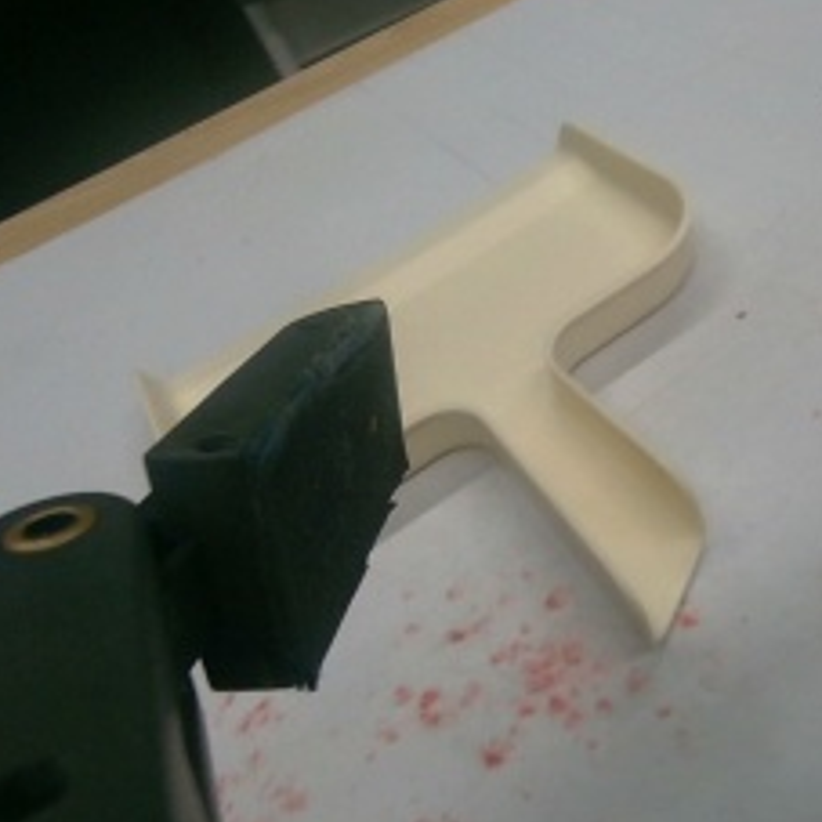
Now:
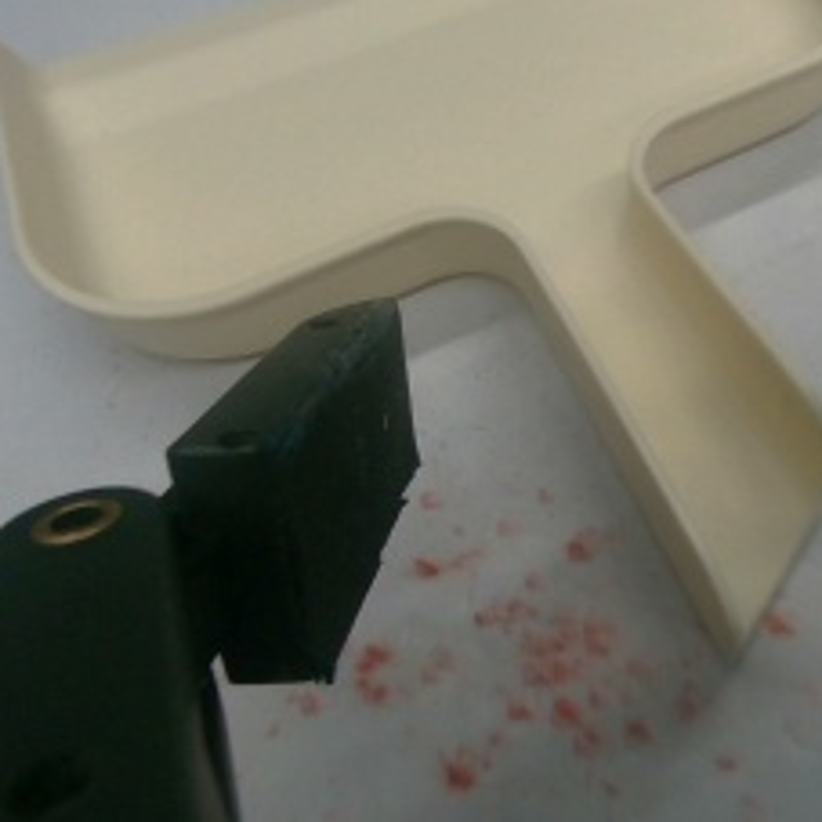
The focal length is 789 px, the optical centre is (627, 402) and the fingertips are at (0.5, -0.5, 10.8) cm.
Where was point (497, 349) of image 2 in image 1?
[484, 491]
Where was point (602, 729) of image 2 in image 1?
[582, 709]
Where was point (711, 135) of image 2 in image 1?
[601, 324]
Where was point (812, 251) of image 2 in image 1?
[683, 382]
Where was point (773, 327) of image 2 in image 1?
[656, 437]
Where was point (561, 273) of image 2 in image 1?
[515, 433]
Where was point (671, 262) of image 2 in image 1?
[587, 411]
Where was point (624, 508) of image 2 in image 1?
[578, 570]
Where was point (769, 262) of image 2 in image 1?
[655, 396]
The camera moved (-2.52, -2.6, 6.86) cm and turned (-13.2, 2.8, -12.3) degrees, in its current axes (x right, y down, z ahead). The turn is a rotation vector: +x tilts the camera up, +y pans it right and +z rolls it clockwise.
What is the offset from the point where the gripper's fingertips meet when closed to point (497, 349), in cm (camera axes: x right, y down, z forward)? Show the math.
In image 1: (484, 491)
Lens distortion: small
With the camera's turn undone = (484, 491) rotated by (13.2, -2.8, 12.3) degrees = (447, 272)
Disparity in y = 272 - 349 = -77 px
Pixels from centre = 272 - 402 = -130 px
Depth = (focal length · move down - pixels from centre · move ahead) / disparity = (789 · (-2.6) - (-130) · 6.86) / (-77) = (-2051.4 - (-891.8)) / (-77) = -1159.6 / (-77) = 15.1 cm
Right of the camera = (x - centre x) · depth / focal length = (497 - 627) · 15.1 / 789 = -2.5 cm
Down from the camera = (y - centre y) · depth / focal length = (349 - 402) · 15.1 / 789 = -1.0 cm
Offset = (right, down, depth) - fingertips = (-2.5, -1.0, 15.1) - (0.5, -0.5, 10.8) = (-3.0, -0.5, 4.3) cm
Between the fingers? no
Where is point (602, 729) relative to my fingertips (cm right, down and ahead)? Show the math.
In image 1: (582, 709)
Lens distortion: small
With the camera's turn undone = (582, 709) rotated by (13.2, -2.8, 12.3) degrees = (505, 497)
Disparity in y = 497 - 729 = -232 px
Pixels from centre = 497 - 402 = 95 px
Depth = (focal length · move down - pixels from centre · move ahead) / disparity = (789 · (-2.6) - 95 · 6.86) / (-232) = (-2051.4 - 651.7) / (-232) = -2703.1 / (-232) = 11.7 cm
Right of the camera = (x - centre x) · depth / focal length = (602 - 627) · 11.7 / 789 = -0.4 cm
Down from the camera = (y - centre y) · depth / focal length = (729 - 402) · 11.7 / 789 = 4.8 cm
Offset = (right, down, depth) - fingertips = (-0.4, 4.8, 11.7) - (0.5, -0.5, 10.8) = (-0.9, 5.3, 0.9) cm
Between the fingers? no
